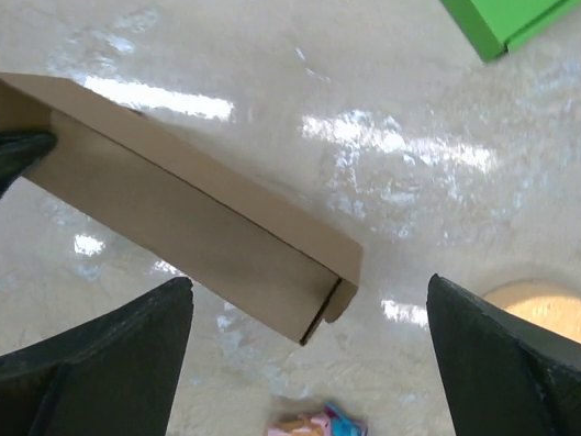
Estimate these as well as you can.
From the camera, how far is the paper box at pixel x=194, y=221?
It's roughly 227 millimetres from the lens.
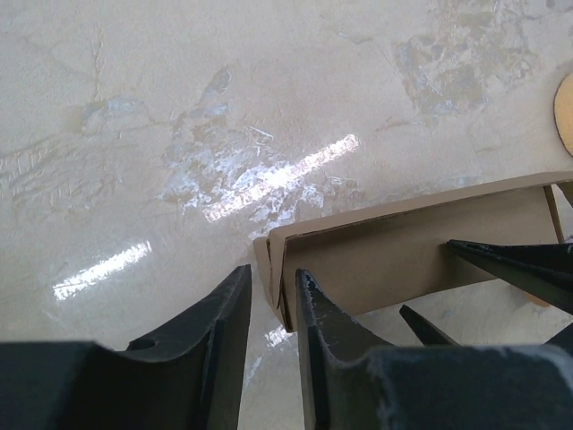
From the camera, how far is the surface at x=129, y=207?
It's roughly 260 millimetres from the lens.
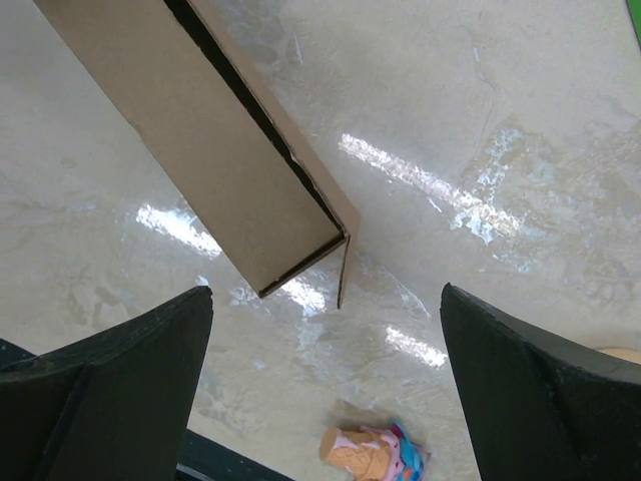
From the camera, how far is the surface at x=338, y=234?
It's roughly 173 millimetres from the lens.
